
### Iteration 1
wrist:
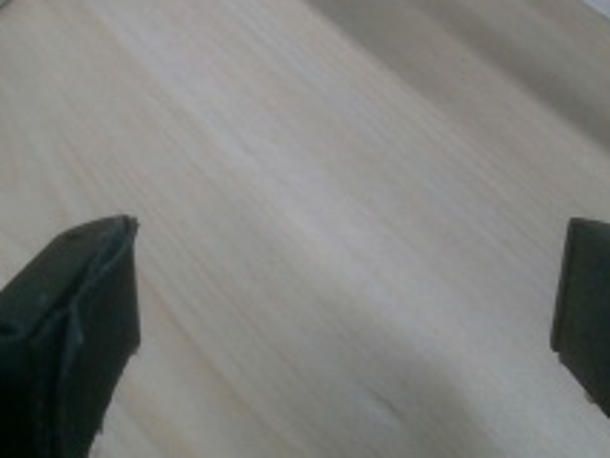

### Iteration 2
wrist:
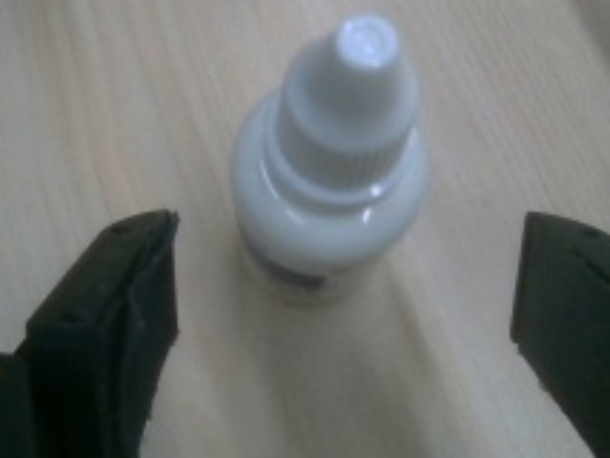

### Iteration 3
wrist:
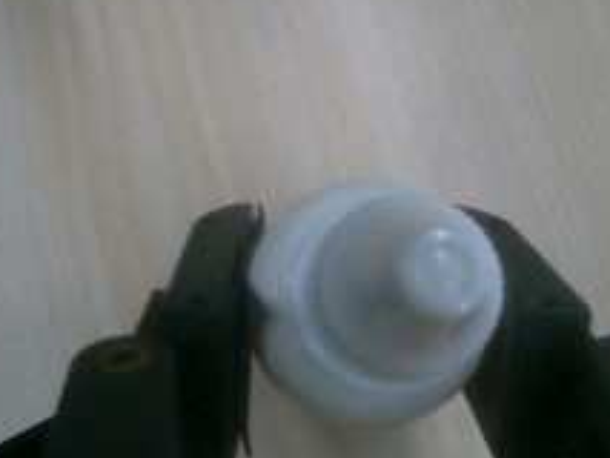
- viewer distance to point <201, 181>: 13.0 cm.
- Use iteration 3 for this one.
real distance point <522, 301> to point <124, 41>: 9.9 cm.
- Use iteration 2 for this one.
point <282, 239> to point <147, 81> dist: 7.3 cm.
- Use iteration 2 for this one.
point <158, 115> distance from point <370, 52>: 8.7 cm.
